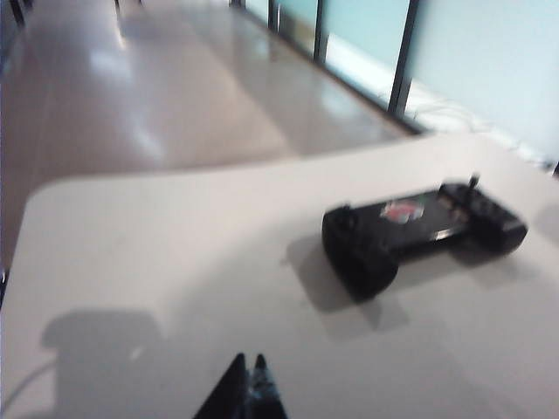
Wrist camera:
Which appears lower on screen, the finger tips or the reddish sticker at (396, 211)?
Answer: The finger tips are lower in the camera image.
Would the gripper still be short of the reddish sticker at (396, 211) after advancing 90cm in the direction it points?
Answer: Nope
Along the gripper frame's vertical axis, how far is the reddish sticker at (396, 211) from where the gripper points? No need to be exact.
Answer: Shift 15cm down.
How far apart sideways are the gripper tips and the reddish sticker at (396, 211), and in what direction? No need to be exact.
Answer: About 14cm right.
